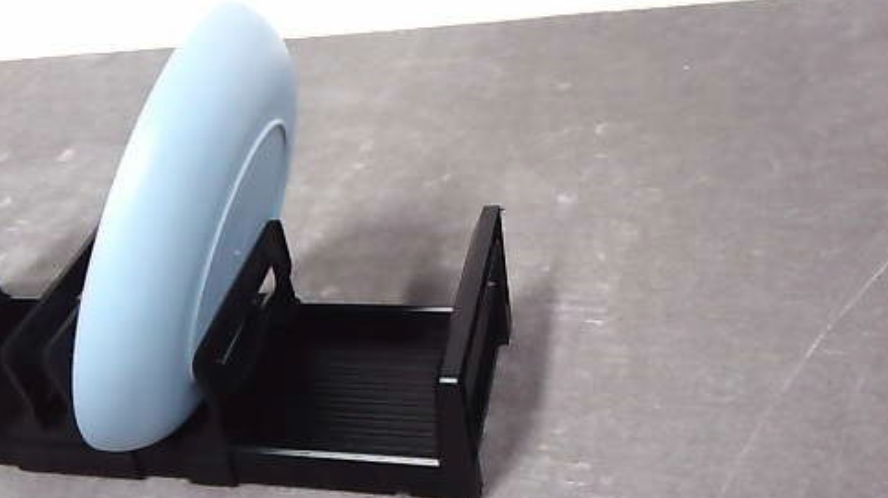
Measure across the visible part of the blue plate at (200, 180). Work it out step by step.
True span: about 18.0 cm
Opposite edges: (100, 447), (263, 21)
Span in the image = sqrt((263 - 100)^2 + (447 - 21)^2) = 456 px
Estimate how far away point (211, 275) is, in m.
0.325
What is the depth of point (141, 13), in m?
0.804
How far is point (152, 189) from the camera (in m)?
0.270
